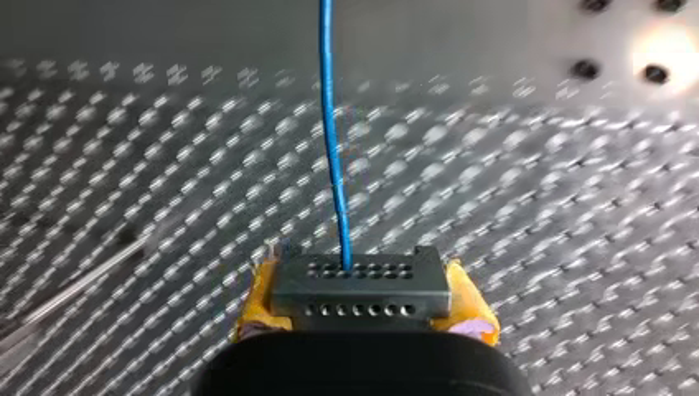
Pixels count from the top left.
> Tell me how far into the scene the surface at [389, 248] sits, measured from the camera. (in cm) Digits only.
28.5
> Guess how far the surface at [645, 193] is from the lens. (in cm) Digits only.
24.8
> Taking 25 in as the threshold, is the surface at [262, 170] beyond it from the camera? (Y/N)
N
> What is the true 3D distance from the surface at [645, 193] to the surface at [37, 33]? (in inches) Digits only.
13.1
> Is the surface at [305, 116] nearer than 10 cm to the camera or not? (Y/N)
N
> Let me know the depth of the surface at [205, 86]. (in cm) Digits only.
26.9
